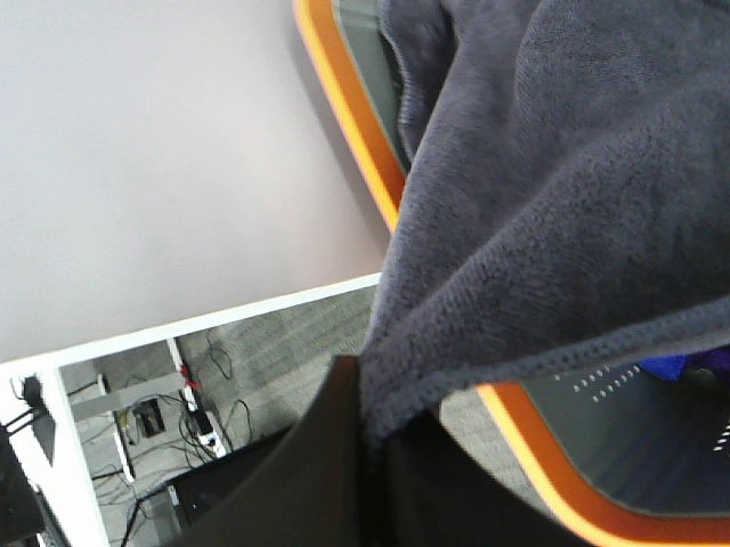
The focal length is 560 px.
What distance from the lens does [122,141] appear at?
1.013ft

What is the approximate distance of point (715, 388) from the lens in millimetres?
373

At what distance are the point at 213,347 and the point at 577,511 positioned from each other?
1.97 metres

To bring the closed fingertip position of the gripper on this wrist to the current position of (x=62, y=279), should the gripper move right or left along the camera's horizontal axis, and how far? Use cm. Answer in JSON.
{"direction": "left", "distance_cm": 14.0}

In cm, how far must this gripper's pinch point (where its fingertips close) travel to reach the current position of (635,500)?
21.7

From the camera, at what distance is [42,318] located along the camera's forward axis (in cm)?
25.4

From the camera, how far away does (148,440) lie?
2450 millimetres

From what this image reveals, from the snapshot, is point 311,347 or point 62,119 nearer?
point 62,119

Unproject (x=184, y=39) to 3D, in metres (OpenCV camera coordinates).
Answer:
(-0.113, -0.132, 0.358)

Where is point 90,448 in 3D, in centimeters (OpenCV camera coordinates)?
(-119.4, 87.9, 249.6)

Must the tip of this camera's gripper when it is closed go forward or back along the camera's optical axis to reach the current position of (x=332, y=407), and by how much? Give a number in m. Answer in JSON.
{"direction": "back", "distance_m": 0.028}

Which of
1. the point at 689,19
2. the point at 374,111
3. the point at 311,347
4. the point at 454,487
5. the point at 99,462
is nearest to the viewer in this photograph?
the point at 454,487

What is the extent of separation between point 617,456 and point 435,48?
0.25 meters

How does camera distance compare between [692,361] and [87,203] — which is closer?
[87,203]

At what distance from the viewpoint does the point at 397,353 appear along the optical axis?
4.34 inches

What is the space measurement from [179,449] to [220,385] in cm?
40.8

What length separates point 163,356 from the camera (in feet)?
7.76

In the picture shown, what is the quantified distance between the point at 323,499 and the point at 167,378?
241.6 centimetres

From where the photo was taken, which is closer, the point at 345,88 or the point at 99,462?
the point at 345,88

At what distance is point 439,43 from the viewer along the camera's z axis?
0.34 m

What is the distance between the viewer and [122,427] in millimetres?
2566

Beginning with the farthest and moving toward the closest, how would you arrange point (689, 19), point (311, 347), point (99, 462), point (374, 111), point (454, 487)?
point (99, 462), point (311, 347), point (374, 111), point (689, 19), point (454, 487)

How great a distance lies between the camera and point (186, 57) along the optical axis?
35.4 cm

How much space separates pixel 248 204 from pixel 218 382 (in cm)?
190.6

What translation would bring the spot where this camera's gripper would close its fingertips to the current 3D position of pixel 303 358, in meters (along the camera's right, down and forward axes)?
(-0.180, 0.305, 1.600)

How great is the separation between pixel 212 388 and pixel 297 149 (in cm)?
194.6

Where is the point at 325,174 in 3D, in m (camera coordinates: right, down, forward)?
(-0.025, -0.049, 0.375)
